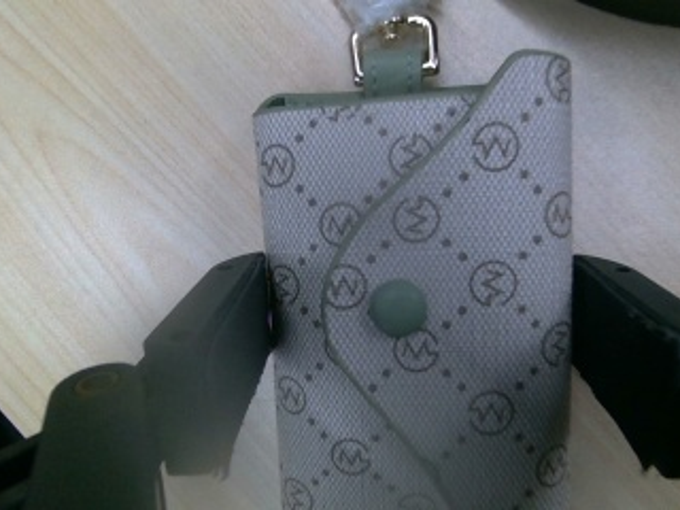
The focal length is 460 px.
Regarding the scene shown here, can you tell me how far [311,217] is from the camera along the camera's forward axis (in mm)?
93

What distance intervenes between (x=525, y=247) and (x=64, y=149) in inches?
4.75

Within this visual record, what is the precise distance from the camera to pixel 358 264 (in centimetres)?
8.5

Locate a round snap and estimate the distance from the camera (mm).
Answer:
(398, 309), 84 mm

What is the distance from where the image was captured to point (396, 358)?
0.086 metres

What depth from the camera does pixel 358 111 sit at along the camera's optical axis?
3.53 inches

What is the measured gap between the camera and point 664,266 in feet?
0.324

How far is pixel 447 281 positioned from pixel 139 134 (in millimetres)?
90

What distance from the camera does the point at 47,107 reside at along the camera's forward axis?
129 mm

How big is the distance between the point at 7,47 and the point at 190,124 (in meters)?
0.056

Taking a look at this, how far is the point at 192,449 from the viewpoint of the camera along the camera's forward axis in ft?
0.225

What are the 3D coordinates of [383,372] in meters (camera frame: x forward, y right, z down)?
(0.087, 0.008, 0.022)

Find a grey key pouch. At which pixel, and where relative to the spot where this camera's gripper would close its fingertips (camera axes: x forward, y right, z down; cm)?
(419, 287), offset (-2.8, -0.3, 0.0)

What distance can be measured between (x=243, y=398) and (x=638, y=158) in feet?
0.314

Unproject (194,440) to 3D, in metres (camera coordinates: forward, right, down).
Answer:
(0.068, -0.021, 0.027)

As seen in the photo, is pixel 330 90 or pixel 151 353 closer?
pixel 151 353

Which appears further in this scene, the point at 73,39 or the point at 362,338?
the point at 73,39

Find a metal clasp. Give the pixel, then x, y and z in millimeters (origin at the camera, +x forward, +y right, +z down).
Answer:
[389, 43], at (97, 11, -45)

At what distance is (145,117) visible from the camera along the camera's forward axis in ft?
0.402

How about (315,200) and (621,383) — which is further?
(315,200)
